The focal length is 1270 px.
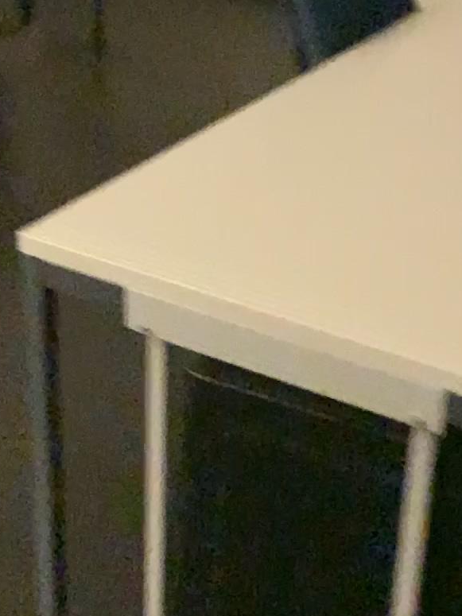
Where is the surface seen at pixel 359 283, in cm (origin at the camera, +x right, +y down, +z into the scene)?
(15, -3, 146)

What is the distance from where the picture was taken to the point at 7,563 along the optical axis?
7.00 ft

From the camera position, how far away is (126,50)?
4405mm

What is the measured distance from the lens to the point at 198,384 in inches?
60.2

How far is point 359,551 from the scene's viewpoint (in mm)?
1521

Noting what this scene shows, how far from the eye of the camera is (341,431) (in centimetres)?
146

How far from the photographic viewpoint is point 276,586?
1597 mm

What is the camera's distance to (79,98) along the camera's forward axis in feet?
13.1

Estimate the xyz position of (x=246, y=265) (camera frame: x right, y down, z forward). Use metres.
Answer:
(0.02, -0.05, 1.48)

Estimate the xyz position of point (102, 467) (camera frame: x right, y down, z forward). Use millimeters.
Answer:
(-231, 289, 2333)

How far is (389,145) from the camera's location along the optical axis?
1.82 metres

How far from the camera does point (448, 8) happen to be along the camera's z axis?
256 centimetres
